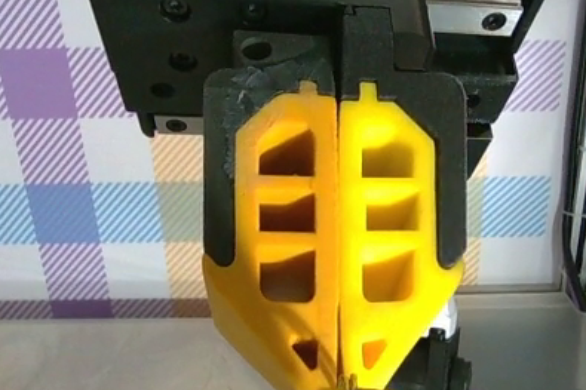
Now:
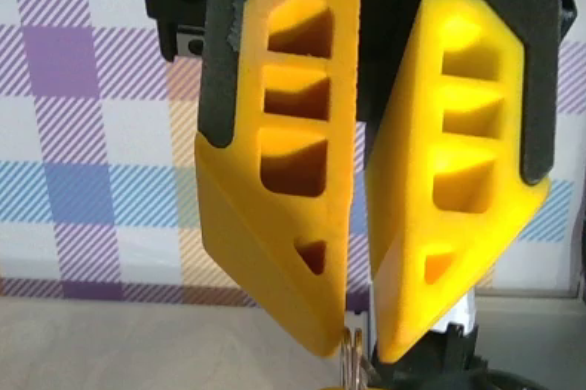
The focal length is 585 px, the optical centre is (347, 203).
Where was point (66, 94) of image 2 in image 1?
[43, 115]
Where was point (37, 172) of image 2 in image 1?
[19, 194]
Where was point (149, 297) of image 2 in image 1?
[138, 312]
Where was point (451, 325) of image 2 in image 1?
[433, 330]
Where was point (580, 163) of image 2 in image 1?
[556, 159]
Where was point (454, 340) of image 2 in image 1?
[437, 344]
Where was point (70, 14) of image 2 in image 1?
[43, 36]
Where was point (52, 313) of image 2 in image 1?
[42, 334]
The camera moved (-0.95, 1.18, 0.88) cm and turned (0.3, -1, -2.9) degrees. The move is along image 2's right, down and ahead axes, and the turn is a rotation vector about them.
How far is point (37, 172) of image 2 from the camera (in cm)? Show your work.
Match in image 1: (19, 194)
Lens distortion: small
With the camera's turn undone = (19, 194) rotated by (-0.3, 1, 2.9) degrees = (33, 181)
Disparity in y = 181 - 172 = 9 px, too small to triangulate
Estimated depth ≈ 78.0 cm
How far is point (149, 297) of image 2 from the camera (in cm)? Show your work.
Match in image 1: (138, 312)
Lens distortion: small
With the camera's turn undone = (138, 312) rotated by (-0.3, 1, 2.9) degrees = (144, 304)
Disparity in y = 304 - 297 = 7 px, too small to triangulate
Estimated depth ≈ 84.1 cm
